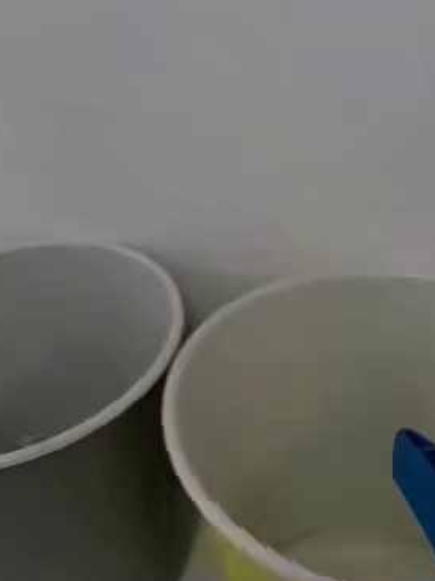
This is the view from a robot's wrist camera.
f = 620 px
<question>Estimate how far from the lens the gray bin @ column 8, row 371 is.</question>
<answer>45.6 centimeters</answer>
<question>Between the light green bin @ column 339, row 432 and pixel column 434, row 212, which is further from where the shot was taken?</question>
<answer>the light green bin @ column 339, row 432</answer>
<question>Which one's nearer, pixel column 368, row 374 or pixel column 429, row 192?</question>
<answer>pixel column 429, row 192</answer>
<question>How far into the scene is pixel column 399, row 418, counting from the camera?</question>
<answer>41.3 centimeters</answer>
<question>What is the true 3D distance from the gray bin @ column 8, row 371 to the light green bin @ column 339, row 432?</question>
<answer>24.3 centimeters</answer>
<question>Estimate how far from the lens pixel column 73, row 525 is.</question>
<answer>32.4 centimeters</answer>
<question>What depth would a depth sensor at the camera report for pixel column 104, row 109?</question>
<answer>37.1 centimeters</answer>
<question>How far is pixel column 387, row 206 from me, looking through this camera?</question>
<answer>34.9 centimeters</answer>
